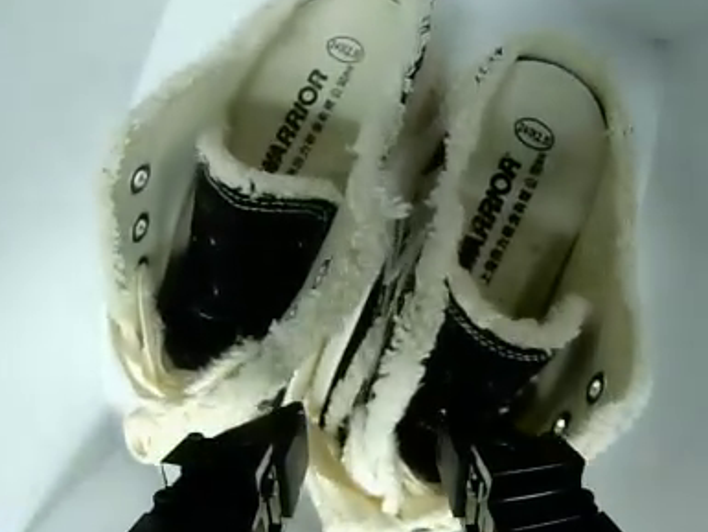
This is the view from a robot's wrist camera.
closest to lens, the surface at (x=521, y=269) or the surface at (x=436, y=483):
the surface at (x=436, y=483)
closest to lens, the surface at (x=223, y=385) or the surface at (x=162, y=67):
the surface at (x=223, y=385)
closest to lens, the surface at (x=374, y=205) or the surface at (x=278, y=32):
the surface at (x=374, y=205)
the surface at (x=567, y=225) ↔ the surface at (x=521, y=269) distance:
27 millimetres
